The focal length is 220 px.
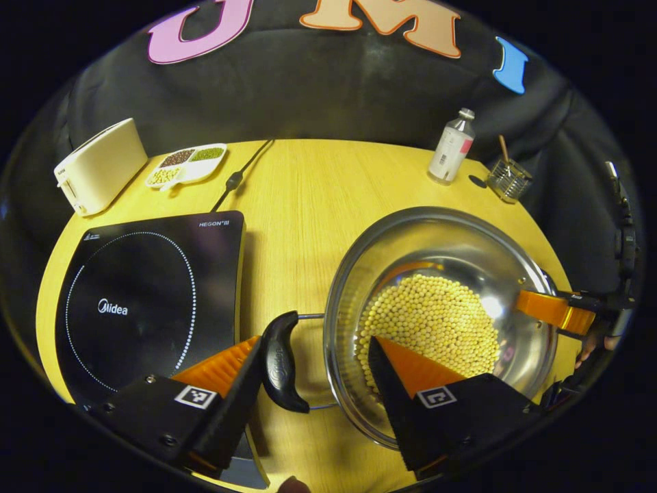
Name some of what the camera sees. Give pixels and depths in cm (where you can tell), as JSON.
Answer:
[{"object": "black induction cooktop", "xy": [146, 300], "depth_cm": 13.4}, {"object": "steel pot", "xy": [469, 246], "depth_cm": 20.3}, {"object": "cream toaster", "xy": [98, 165]}]

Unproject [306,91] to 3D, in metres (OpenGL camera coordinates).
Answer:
(-0.038, 0.353, -0.331)

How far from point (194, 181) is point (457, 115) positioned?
59.6 centimetres

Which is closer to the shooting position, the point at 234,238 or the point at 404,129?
the point at 234,238

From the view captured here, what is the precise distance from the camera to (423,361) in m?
0.101

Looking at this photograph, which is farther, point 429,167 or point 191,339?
point 429,167

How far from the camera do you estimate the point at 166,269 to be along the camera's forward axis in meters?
0.157

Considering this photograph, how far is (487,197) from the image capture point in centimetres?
39.4

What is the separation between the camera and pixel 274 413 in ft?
0.431

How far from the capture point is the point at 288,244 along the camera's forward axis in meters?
0.251

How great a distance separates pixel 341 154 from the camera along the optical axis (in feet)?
1.321

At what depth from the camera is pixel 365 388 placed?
0.140 m

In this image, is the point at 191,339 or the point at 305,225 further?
the point at 305,225

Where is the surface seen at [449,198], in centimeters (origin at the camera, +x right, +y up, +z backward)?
(23.0, 10.2, -36.0)

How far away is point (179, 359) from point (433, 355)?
221mm

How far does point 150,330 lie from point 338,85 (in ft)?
1.688

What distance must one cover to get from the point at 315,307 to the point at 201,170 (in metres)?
0.321

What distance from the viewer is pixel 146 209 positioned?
0.264 m
